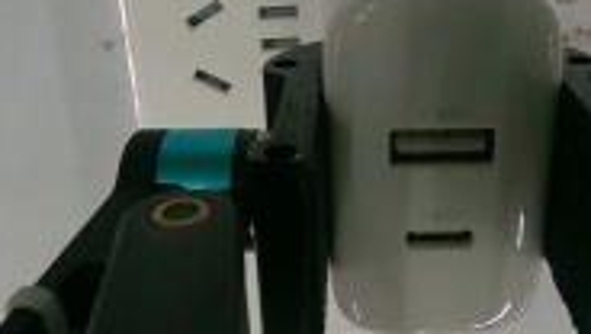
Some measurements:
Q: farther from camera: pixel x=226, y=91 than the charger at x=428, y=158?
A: yes
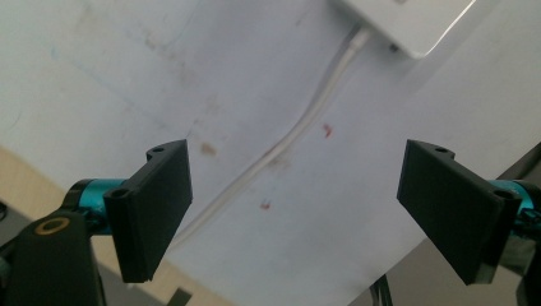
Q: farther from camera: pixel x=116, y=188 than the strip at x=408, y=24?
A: no
